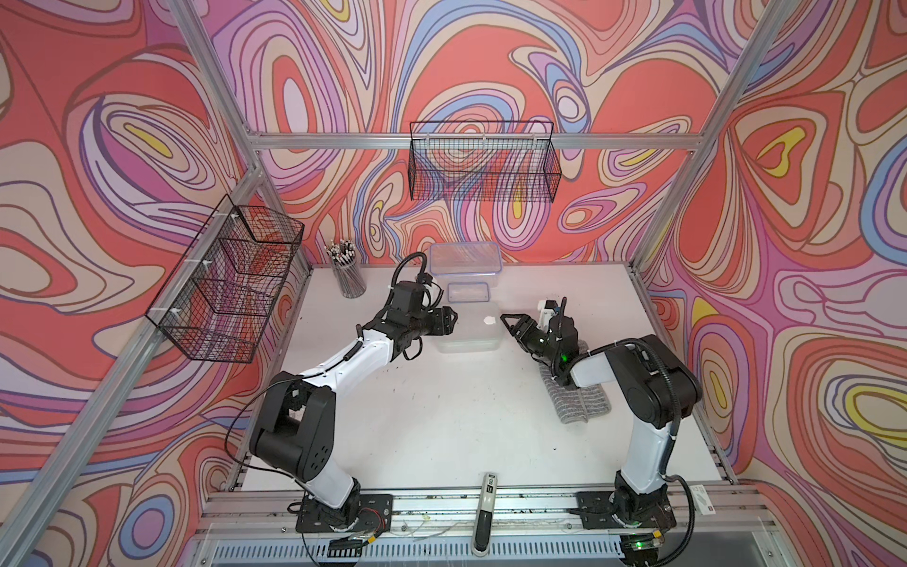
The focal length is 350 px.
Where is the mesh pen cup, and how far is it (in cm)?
(352, 283), 109.3 cm
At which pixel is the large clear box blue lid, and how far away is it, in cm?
(448, 262), 124.9 cm
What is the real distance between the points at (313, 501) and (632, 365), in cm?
61.4
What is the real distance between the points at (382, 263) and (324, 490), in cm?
81.8
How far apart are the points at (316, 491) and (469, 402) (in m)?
0.443
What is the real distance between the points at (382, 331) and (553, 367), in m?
0.399
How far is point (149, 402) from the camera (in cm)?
63.6
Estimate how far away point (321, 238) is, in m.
1.172
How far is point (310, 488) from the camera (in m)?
0.546
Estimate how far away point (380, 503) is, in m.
0.749
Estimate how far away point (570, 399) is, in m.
0.901
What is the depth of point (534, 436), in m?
0.862
